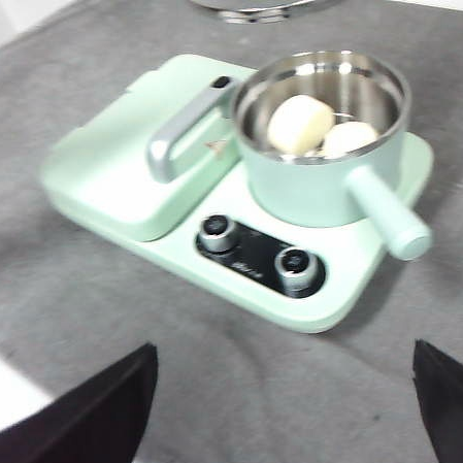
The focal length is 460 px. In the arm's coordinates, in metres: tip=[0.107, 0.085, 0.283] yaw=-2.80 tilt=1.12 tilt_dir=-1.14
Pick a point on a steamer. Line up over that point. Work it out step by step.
Steamer: pixel (317, 144)
Going straight down, the gripper lands: below the picture
Gap right in the picture: about 0.006 m
Gap up in the picture: about 0.303 m
Picture right, in the arm's axes = (cos(yaw), sin(yaw)) = (cos(-2.80), sin(-2.80)) = (-0.942, -0.335)
Picture up, in the arm's axes = (-sin(yaw), cos(yaw)) = (0.335, -0.942)
Move = gap right * picture right + gap up * picture up = 0.006 * (-0.942, -0.335) + 0.303 * (0.335, -0.942) = (0.096, -0.287) m
Goal = tip + move = (0.107, 0.085) + (0.096, -0.287) = (0.203, -0.202) m
Length of the move = sqrt(0.096^2 + (-0.287)^2) = 0.303 m
Lined up already (within 0.02 m)? 0.303 >= 0.02, so no
